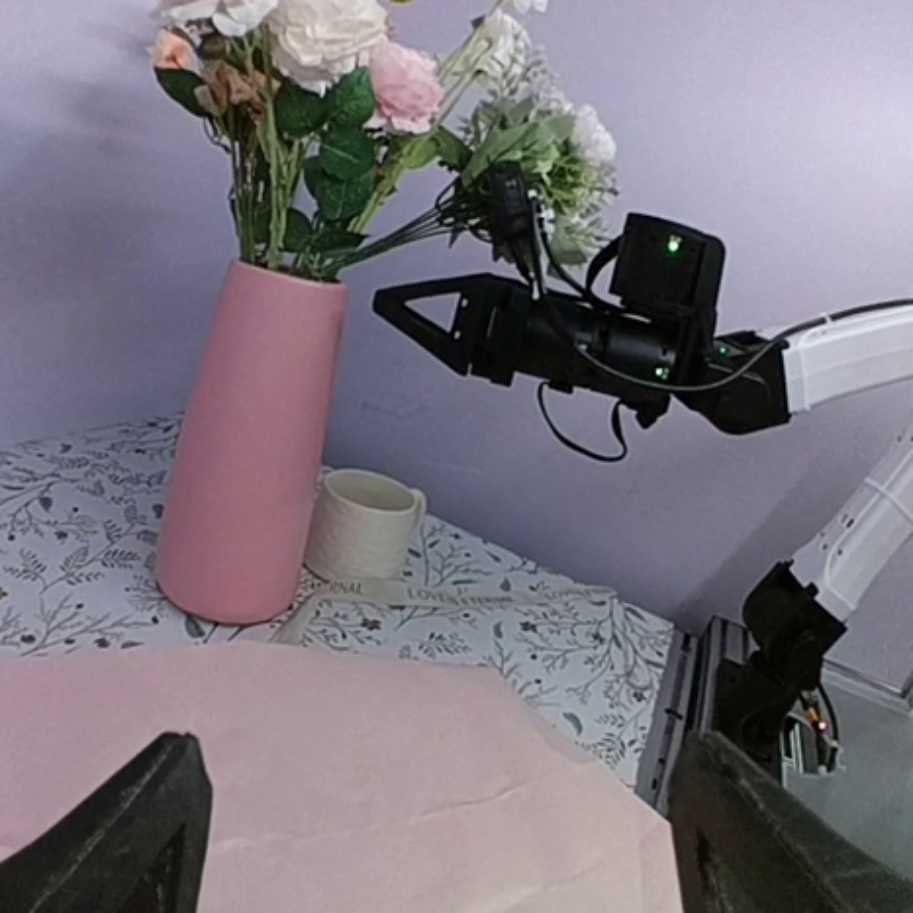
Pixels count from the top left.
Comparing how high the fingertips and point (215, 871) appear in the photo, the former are higher.
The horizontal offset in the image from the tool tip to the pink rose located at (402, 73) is 2.4 cm to the left.
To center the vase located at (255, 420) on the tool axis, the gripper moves 12.6 cm to the left and 9.4 cm down.
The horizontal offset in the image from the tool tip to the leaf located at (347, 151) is 5.7 cm to the left.
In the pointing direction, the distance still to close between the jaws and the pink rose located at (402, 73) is 36.7 cm.
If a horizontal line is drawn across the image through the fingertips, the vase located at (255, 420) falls above it.
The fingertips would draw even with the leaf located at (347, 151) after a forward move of 35.6 cm.
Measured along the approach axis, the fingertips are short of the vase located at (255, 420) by 34.3 cm.
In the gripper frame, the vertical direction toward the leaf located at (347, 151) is up.
